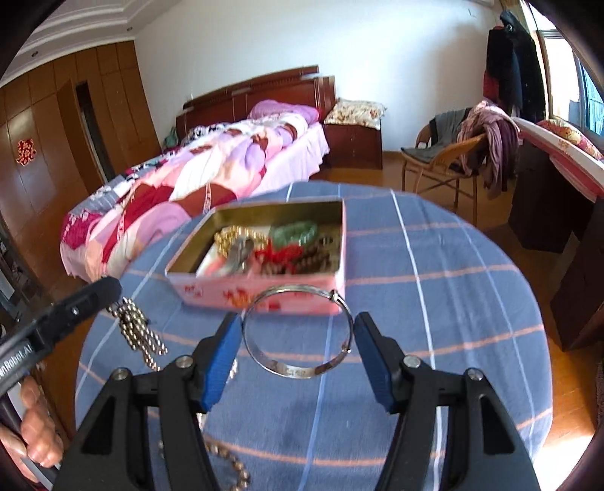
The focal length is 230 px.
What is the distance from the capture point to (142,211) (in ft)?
2.529

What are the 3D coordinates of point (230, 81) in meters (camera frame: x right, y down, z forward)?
(-0.752, -2.064, 2.050)

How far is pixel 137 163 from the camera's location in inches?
101.22

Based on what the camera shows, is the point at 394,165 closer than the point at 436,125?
No

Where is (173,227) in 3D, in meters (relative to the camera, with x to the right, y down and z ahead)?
(-0.351, -0.087, 0.599)

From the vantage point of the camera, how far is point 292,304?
0.714ft

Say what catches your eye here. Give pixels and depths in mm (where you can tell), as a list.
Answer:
- loose bead chain (230, 461)
- round table (453, 302): 188 mm
- pink tin box (258, 287)
- silver bangle (298, 372)

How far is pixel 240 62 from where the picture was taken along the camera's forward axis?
1866 mm

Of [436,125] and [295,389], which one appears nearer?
[295,389]

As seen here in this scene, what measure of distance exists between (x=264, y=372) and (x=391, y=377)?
0.141m

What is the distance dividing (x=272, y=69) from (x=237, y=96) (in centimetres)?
49.3

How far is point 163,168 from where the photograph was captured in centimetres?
94.1

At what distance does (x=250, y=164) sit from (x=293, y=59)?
1.865 m

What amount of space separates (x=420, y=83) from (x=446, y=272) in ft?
7.885

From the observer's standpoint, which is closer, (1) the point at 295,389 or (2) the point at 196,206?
(1) the point at 295,389

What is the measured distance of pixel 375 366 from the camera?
81 millimetres

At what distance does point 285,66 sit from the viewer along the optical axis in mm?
1810

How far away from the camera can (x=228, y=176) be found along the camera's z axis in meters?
0.793
